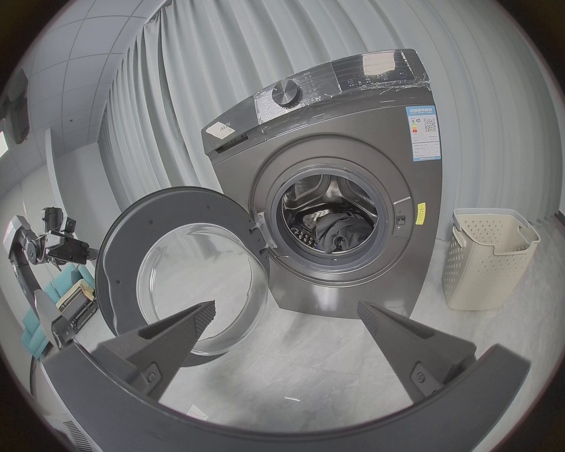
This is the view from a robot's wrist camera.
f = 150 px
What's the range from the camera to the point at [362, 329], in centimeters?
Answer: 50
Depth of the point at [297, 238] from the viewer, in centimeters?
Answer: 55
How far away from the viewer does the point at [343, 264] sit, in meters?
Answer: 0.44
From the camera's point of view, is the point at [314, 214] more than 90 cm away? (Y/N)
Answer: N
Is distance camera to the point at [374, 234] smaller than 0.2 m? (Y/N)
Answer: N
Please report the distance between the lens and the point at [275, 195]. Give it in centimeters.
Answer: 41
